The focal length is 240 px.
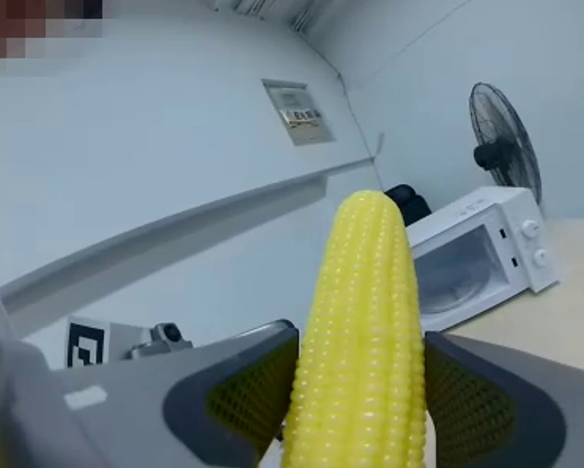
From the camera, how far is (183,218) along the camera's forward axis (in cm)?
110.1

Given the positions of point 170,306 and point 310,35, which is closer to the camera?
point 170,306

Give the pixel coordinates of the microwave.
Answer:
(482, 248)

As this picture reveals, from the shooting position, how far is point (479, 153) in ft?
3.244

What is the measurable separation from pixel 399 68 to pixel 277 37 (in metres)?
1.097

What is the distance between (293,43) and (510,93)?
1885 millimetres

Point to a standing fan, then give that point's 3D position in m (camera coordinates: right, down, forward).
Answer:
[499, 158], at (1.082, -0.405, 0.903)

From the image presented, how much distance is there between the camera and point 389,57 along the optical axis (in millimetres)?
1563

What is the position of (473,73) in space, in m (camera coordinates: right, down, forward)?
(1.225, -1.177, 1.147)

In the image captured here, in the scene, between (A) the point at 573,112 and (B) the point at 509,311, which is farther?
(A) the point at 573,112

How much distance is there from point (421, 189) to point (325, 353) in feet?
6.753

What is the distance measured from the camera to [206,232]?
3.915ft

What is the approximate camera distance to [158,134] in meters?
1.049

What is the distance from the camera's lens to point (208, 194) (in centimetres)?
110.2

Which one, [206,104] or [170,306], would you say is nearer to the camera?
[170,306]

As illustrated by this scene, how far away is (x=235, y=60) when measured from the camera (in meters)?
1.418

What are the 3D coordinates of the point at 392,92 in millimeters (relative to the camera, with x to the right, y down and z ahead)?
(787, -1204, 1665)

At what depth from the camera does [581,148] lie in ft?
2.466

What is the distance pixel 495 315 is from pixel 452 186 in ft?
5.008
